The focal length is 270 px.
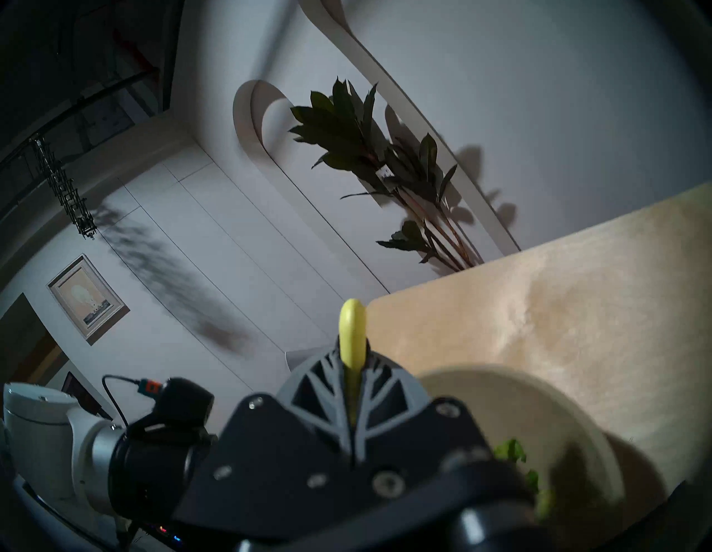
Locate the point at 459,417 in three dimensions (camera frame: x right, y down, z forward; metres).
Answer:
(0.030, 0.039, 0.071)

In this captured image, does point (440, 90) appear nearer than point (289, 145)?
Yes

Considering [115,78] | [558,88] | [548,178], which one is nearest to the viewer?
[558,88]

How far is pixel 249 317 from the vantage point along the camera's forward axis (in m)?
2.30

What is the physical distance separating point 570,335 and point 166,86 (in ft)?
10.50

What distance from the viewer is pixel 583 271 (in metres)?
0.28

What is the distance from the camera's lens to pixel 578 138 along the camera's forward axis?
1017 mm

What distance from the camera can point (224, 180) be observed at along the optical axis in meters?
2.47

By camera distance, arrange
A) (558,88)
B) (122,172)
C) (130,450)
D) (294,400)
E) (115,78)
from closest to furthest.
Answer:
(294,400)
(130,450)
(558,88)
(122,172)
(115,78)

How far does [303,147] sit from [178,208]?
121.0 centimetres

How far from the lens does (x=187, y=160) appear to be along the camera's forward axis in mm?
2333

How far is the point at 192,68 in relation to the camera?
1844 millimetres

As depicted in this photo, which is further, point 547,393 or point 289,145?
point 289,145

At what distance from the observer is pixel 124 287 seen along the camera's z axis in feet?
6.15

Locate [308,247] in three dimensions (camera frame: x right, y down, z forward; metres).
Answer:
(-0.420, -0.264, 2.564)

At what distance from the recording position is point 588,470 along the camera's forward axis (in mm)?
87

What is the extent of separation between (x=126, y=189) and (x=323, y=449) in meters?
2.83

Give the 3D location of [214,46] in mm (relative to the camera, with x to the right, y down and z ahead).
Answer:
(-964, -1598, 1586)

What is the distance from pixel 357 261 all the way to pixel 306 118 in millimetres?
1493

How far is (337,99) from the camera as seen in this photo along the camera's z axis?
1154 mm

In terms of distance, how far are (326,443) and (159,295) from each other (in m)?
2.45

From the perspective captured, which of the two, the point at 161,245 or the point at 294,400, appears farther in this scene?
the point at 161,245

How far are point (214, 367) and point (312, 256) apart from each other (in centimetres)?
129.1
